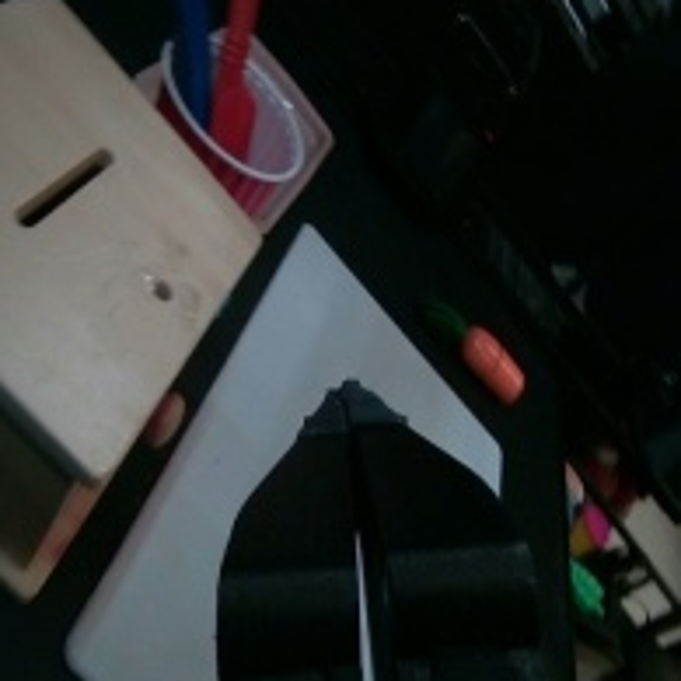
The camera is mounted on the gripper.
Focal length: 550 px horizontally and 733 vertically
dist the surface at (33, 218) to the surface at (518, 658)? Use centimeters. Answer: 21.0
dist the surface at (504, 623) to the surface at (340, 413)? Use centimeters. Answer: 6.6
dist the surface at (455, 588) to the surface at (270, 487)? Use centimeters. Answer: 3.5
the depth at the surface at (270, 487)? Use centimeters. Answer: 9.3
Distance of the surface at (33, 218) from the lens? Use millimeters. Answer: 209
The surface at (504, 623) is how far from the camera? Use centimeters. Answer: 7.3
